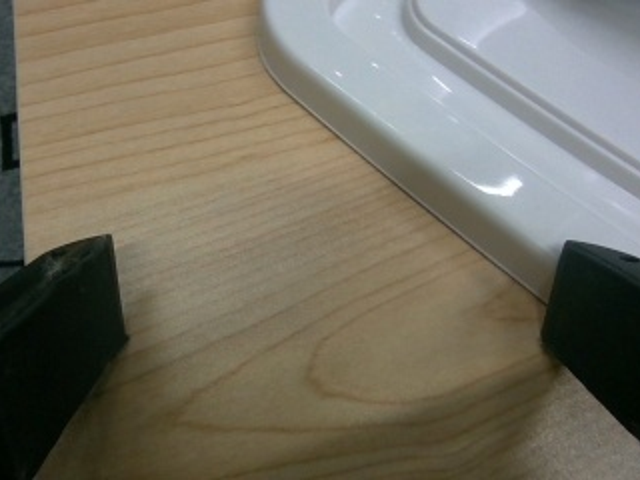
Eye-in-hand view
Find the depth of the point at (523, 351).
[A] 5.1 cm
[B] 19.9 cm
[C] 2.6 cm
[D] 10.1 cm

D

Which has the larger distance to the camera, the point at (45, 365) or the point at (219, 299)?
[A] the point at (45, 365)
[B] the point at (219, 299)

B

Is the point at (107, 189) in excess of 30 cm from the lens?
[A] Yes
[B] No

B

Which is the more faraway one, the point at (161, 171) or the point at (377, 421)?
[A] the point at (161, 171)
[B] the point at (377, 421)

A

